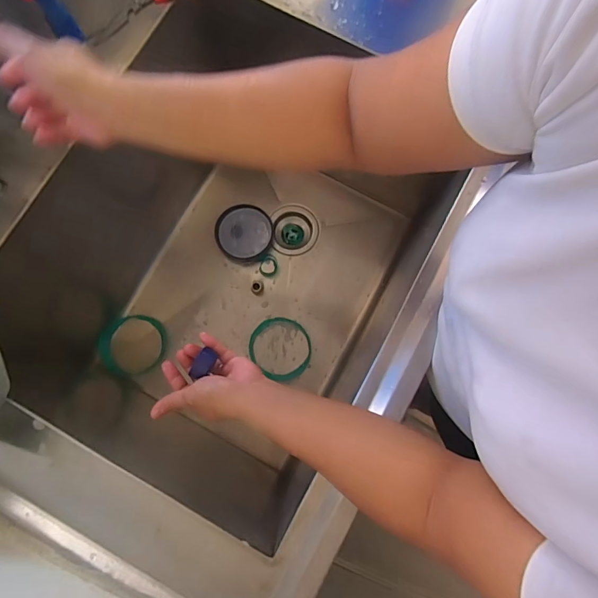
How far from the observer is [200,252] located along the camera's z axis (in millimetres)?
919

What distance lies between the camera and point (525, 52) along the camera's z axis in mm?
195

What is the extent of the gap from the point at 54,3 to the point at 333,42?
33.3 cm

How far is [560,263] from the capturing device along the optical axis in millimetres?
223

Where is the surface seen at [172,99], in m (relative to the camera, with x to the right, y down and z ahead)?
(-0.108, -0.171, 0.350)

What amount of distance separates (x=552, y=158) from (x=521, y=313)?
9.1 centimetres

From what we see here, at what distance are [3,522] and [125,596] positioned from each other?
15.1 cm

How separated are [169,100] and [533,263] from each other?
0.309 meters

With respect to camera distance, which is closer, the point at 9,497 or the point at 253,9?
the point at 9,497

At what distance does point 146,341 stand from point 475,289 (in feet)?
2.402

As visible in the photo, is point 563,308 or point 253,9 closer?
point 563,308

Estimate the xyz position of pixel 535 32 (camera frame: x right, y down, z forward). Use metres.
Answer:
(0.109, -0.123, 0.188)

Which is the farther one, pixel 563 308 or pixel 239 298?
pixel 239 298

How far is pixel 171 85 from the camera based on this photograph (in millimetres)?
353

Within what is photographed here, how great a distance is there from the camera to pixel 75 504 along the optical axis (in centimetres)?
44.3

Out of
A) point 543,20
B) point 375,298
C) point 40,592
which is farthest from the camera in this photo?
point 375,298

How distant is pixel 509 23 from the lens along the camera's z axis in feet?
0.657

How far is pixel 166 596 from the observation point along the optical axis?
16.82 inches

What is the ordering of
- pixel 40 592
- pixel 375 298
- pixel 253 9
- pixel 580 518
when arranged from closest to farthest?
pixel 580 518 < pixel 40 592 < pixel 253 9 < pixel 375 298

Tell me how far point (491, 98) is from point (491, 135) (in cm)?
2.8

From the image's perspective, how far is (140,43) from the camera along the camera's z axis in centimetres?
54.5

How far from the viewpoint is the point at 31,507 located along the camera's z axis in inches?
17.38

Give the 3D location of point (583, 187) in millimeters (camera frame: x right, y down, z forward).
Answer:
(140, -55, 202)
